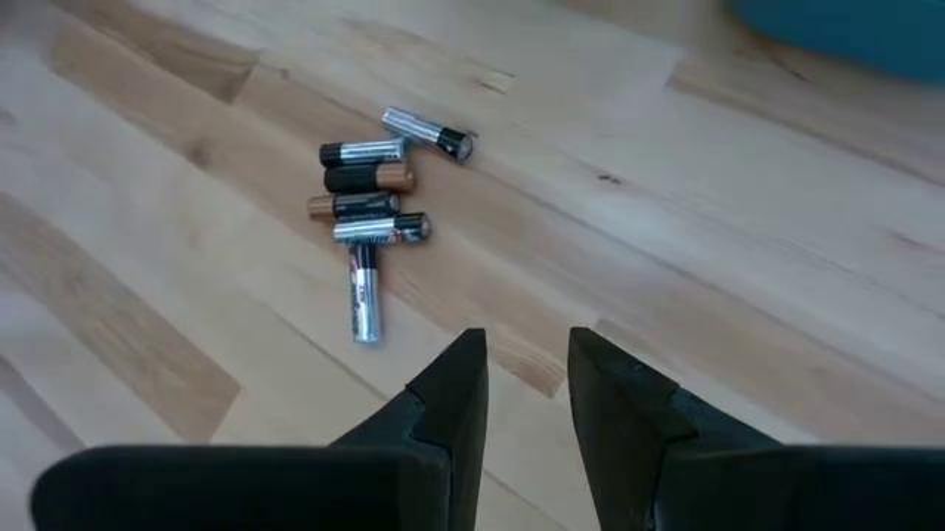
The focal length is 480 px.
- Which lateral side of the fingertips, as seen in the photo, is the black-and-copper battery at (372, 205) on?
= left
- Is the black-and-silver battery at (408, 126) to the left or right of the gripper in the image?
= left
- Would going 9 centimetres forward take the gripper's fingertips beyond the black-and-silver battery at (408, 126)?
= no
